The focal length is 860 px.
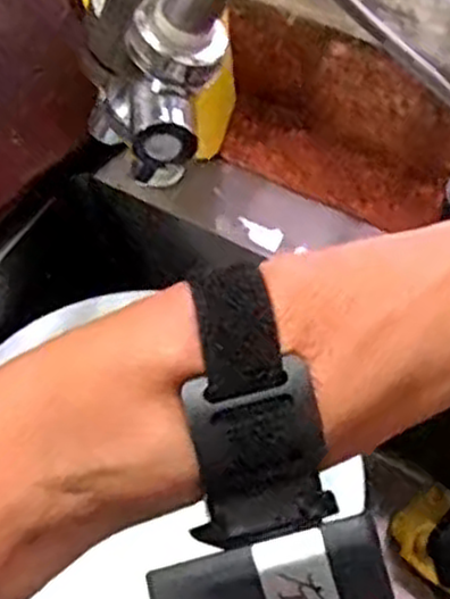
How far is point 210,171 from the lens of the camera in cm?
71.5

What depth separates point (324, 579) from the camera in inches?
9.59

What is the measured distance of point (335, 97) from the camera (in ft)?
2.22

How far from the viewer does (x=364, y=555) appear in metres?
0.25

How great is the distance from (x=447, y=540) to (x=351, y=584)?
0.46 meters

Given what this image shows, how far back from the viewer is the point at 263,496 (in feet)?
0.82

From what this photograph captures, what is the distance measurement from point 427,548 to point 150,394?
0.51 m

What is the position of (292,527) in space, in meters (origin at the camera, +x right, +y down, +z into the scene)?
(0.020, 0.066, 0.246)

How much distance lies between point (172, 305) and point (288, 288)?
3.3 centimetres

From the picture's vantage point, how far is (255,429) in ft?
0.77

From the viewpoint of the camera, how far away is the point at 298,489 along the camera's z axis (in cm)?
25.0

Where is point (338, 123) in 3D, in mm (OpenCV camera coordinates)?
(89, -137, 689)

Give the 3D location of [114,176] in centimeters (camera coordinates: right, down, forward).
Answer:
(-8.7, -9.5, 68.2)

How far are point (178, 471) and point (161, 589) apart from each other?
0.144ft

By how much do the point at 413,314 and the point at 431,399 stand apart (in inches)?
1.12

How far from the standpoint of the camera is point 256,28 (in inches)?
25.80

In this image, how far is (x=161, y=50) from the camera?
14.83 inches

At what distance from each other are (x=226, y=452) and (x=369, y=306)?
0.187 ft
